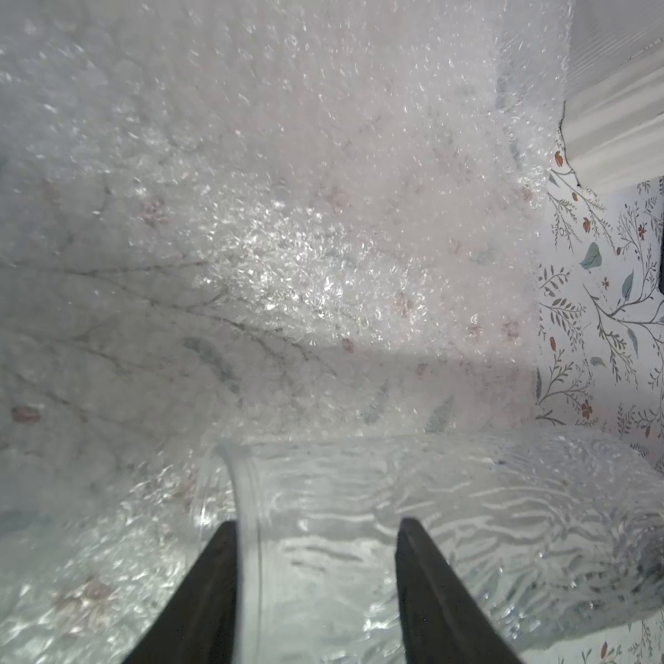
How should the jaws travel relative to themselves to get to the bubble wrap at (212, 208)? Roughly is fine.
left 48 millimeters, up 61 millimeters and forward 91 millimeters
